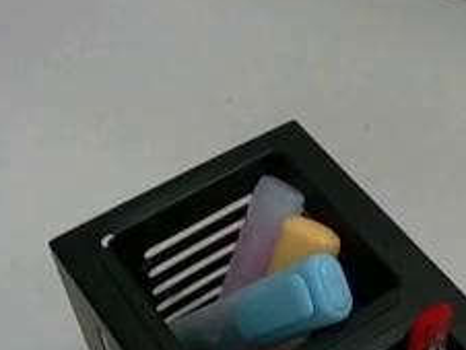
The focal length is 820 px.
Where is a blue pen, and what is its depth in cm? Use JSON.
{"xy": [302, 299], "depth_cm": 26.4}
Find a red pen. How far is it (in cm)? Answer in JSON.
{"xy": [429, 334], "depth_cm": 26.8}
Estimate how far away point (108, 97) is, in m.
0.497
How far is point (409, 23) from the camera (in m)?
0.554
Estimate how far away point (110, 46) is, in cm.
52.1
